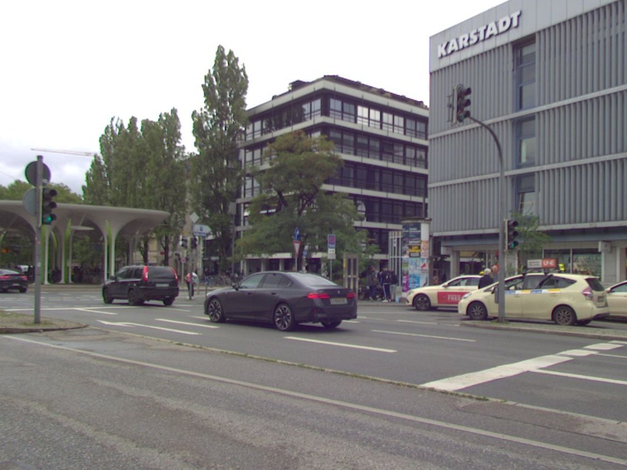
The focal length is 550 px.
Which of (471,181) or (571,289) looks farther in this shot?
(471,181)

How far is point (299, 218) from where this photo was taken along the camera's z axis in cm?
3001

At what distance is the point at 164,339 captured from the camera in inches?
414

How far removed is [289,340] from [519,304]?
340 inches

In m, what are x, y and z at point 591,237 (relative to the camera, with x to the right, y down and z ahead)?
(17.67, 0.17, 34.28)

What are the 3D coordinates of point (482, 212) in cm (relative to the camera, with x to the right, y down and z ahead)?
(1262, -158, 4063)

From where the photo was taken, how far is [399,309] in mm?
21296

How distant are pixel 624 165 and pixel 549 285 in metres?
21.3

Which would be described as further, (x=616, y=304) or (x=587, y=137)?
(x=587, y=137)

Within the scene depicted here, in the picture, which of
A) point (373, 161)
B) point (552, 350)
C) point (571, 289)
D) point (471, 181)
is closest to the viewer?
point (552, 350)

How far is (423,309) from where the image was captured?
70.2 feet

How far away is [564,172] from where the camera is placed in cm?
3565

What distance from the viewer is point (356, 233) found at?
30.5 meters

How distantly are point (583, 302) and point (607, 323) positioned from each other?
148cm

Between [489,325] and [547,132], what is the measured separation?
84.8 feet

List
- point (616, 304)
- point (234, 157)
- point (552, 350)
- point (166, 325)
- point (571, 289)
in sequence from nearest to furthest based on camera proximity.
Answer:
point (552, 350), point (166, 325), point (571, 289), point (616, 304), point (234, 157)

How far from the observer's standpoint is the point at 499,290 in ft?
52.4

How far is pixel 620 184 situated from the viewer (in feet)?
106

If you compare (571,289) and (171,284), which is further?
(171,284)

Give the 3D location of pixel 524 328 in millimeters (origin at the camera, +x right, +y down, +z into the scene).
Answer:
(5578, 2401, 14305)

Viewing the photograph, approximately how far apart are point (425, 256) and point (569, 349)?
16509 millimetres

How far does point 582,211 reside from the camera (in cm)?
3405

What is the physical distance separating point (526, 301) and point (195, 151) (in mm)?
57745
